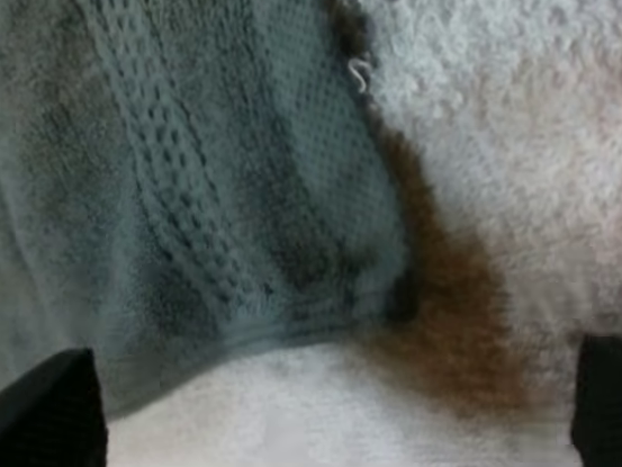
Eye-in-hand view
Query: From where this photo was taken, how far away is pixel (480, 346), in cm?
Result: 16.3 cm.
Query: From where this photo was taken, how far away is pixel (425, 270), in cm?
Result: 16.9 cm.
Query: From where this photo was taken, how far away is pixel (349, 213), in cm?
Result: 16.4 cm.
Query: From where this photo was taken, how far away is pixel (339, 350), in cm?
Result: 19.5 cm.
